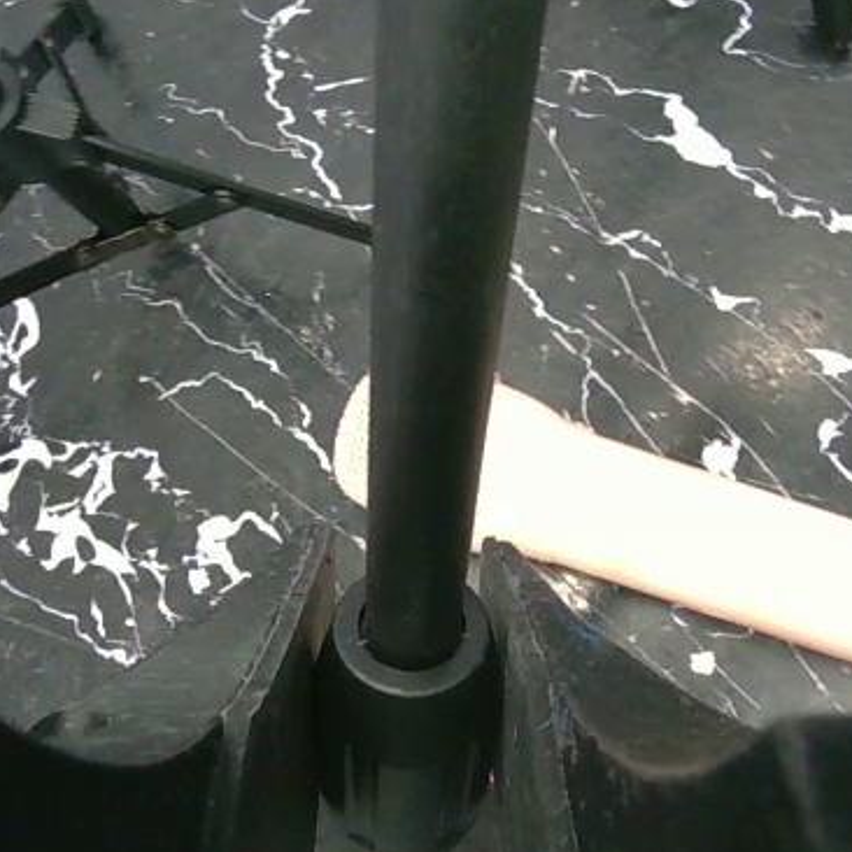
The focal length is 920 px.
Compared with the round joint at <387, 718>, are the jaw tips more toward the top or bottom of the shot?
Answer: top
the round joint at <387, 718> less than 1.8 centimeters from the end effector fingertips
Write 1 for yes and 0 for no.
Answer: 0
